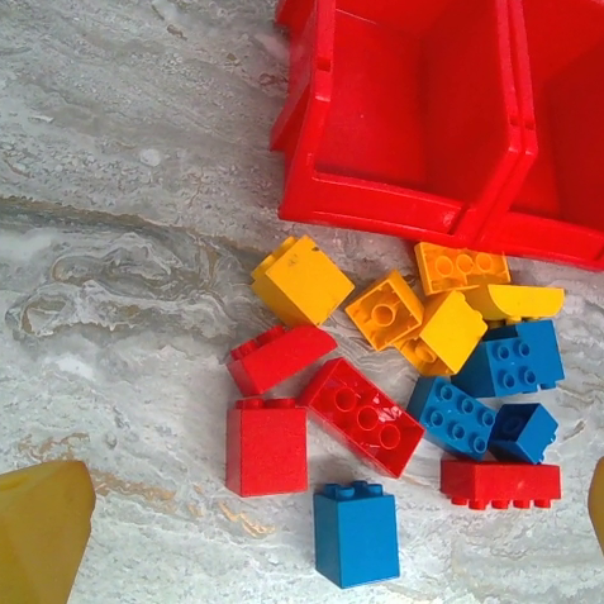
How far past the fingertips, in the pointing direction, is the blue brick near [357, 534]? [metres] about 0.096 metres
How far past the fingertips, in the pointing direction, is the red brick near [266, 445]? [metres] about 0.108 metres
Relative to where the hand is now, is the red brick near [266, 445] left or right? left
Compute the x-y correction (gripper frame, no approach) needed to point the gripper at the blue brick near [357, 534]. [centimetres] right by 1.0 centimetres and down by 13.0 centimetres
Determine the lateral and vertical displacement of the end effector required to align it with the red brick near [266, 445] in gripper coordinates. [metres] left by 0.032 metres and down by 0.086 metres
